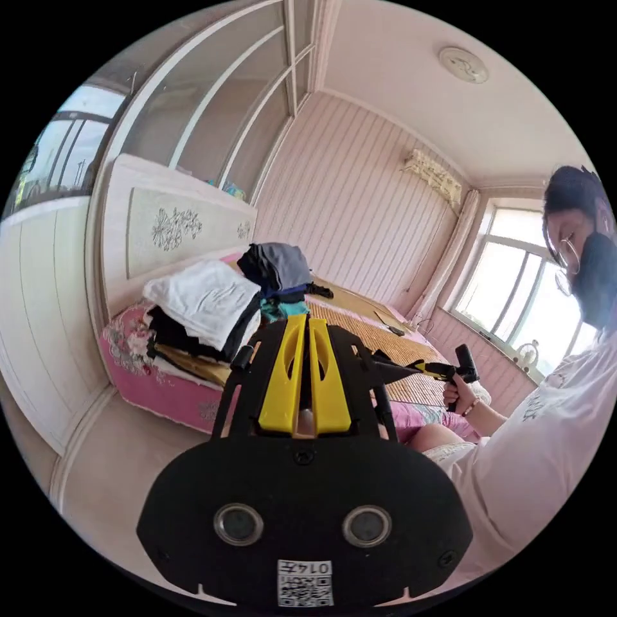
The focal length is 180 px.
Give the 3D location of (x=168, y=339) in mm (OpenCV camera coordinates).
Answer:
(-399, 67, 410)

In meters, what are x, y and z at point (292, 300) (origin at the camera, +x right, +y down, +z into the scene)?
(-0.097, -0.077, 0.906)

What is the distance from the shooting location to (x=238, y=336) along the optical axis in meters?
0.521

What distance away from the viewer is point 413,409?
2.474 ft

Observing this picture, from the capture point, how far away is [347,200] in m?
2.203

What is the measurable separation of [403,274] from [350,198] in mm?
1475

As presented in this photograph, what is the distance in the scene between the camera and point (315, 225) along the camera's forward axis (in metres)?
2.333

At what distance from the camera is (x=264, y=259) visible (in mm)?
807

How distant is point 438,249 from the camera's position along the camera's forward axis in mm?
2555

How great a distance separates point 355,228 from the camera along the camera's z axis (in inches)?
94.14

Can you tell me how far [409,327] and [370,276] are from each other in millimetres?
1016

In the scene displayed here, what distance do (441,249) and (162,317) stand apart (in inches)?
142.80

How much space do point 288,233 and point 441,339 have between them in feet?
9.096

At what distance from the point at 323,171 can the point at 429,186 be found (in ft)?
5.761

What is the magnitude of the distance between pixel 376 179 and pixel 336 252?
1275mm

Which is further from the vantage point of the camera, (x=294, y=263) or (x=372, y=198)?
(x=372, y=198)

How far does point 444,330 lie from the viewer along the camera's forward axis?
235.6 cm

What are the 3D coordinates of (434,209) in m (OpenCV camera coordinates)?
(2.028, -1.755, 2.262)

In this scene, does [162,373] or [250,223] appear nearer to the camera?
[162,373]

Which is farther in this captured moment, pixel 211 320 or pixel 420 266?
pixel 420 266

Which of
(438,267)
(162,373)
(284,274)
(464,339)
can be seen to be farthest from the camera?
(438,267)

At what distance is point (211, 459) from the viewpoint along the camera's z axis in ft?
0.138

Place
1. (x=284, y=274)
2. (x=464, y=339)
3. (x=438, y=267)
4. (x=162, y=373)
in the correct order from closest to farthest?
(x=162, y=373)
(x=284, y=274)
(x=464, y=339)
(x=438, y=267)
